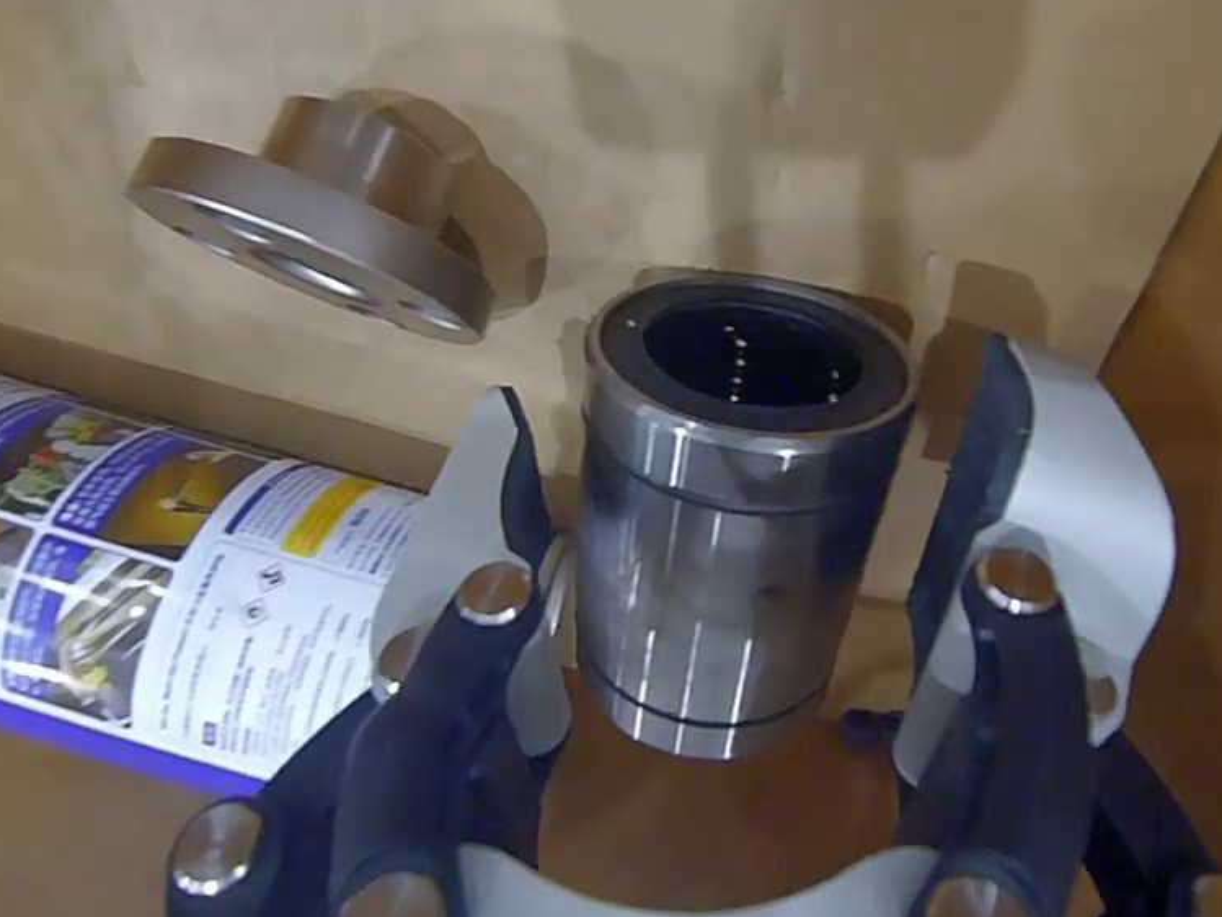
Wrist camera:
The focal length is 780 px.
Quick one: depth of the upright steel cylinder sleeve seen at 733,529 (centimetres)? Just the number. 10.6
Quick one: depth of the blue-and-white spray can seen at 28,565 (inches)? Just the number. 4.9
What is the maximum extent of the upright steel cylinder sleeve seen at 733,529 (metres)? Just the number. 0.079
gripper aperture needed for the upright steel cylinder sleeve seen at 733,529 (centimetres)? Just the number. 4.4
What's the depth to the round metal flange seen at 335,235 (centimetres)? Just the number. 10.8
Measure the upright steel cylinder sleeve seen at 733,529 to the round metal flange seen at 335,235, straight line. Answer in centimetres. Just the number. 6.9
